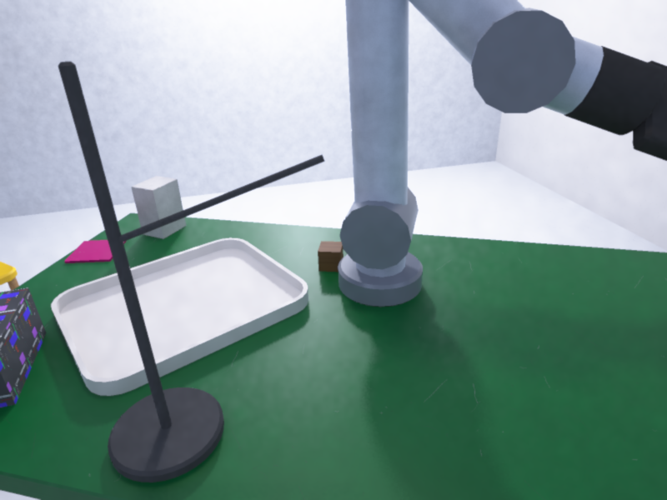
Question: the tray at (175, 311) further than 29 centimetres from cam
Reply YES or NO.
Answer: YES

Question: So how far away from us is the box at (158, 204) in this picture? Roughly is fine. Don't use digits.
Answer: eighty-three centimetres

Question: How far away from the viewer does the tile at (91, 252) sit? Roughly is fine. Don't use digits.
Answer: eighty-one centimetres

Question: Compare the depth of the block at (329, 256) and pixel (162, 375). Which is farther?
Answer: the block at (329, 256)

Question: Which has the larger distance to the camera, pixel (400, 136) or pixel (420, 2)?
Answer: pixel (400, 136)

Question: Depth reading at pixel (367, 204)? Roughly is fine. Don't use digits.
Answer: fifty-nine centimetres

